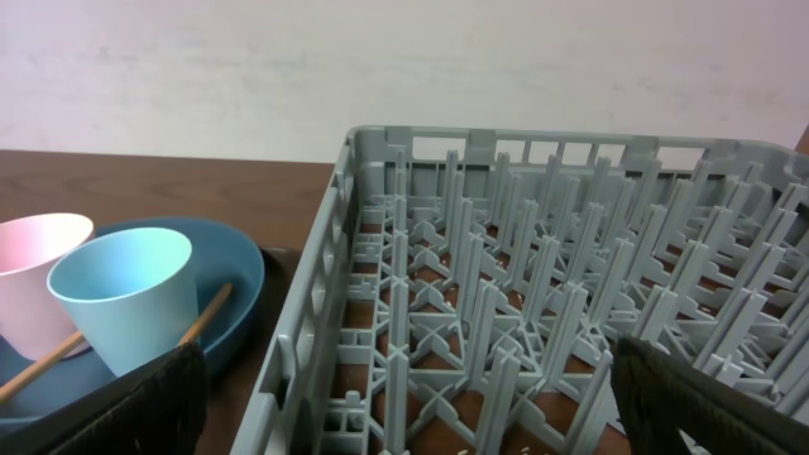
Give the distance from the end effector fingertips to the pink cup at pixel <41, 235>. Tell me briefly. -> 32.7 centimetres away.
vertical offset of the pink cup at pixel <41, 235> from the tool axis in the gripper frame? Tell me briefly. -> Move the gripper 5.7 centimetres down.
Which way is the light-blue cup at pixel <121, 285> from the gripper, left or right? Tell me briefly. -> Pretty sure it's left.
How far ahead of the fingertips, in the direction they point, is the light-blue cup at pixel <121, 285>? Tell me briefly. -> It's 16.6 centimetres.
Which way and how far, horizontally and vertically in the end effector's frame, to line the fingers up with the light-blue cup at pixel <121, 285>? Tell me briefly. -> You'd move 19.4 centimetres left and 8.3 centimetres down.
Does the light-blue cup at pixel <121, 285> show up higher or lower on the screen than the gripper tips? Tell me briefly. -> The light-blue cup at pixel <121, 285> is higher in the photo.
